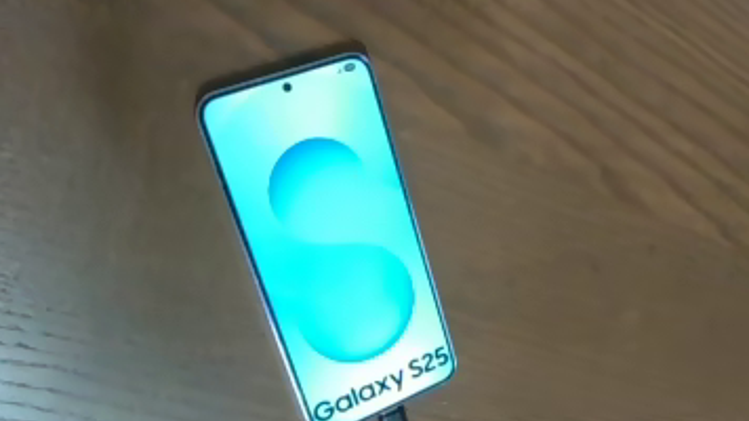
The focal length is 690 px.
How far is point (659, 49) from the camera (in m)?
0.341
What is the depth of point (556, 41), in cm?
31.3
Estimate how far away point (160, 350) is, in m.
0.258
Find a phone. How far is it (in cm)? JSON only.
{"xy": [293, 121], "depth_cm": 25.8}
